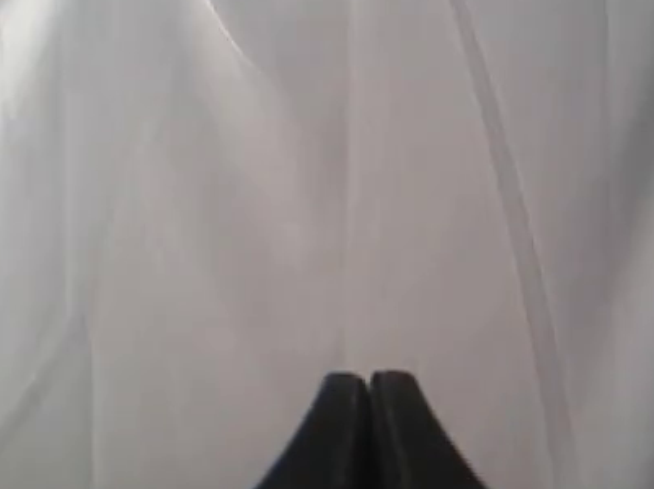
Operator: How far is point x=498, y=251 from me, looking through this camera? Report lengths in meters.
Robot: The depth is 0.450 meters.
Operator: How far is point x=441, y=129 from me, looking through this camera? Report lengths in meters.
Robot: The depth is 0.458 meters.
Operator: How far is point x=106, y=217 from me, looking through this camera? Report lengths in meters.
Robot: The depth is 0.508 meters.
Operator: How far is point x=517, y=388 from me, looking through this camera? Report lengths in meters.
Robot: The depth is 0.450 meters.
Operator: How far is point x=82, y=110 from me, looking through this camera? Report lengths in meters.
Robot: The depth is 0.513 meters.
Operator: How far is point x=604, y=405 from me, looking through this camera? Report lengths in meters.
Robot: The depth is 0.433 meters.
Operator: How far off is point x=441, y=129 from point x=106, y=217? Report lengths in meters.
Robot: My estimate is 0.214 meters.
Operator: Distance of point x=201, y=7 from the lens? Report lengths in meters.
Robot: Around 0.489 meters.
